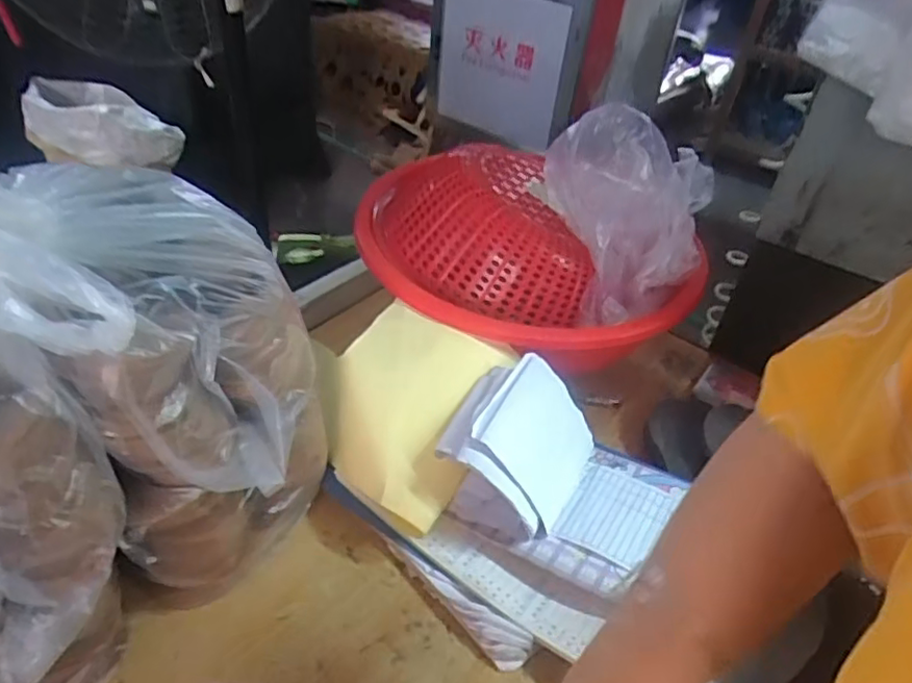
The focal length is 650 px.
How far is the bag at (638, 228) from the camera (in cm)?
74.0
